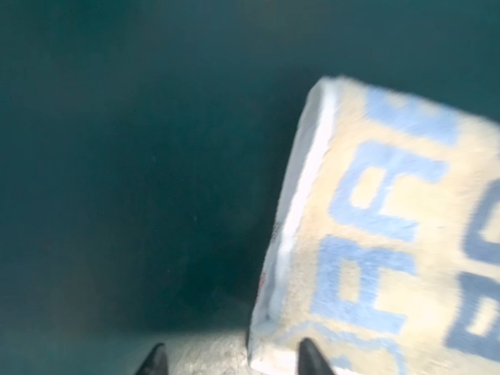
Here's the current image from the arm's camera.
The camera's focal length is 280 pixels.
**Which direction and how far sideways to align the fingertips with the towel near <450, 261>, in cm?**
Just about 10.0 centimetres right.

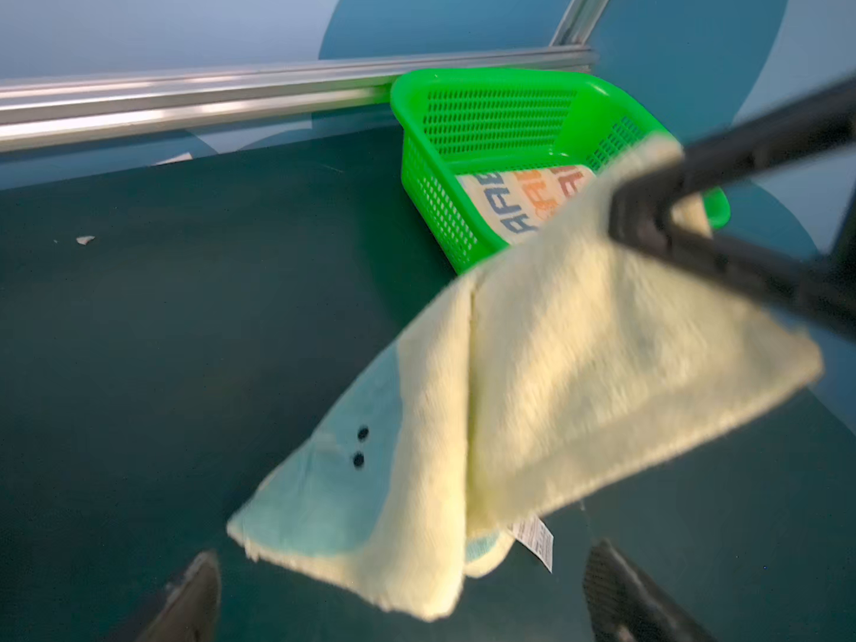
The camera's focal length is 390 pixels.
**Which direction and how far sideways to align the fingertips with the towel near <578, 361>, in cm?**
Just about 6.0 centimetres right.

